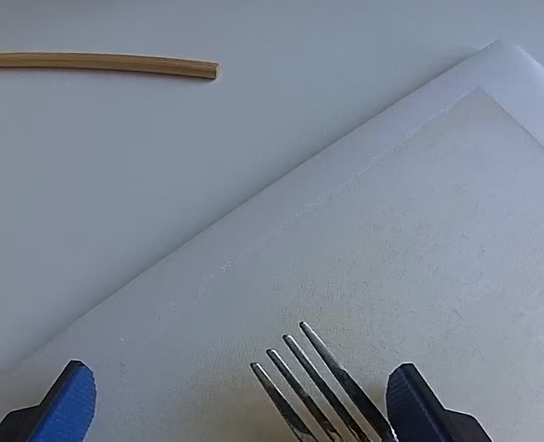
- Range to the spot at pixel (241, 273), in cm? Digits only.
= 13.3
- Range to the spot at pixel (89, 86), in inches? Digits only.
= 7.0
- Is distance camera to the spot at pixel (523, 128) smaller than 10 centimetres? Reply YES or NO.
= NO
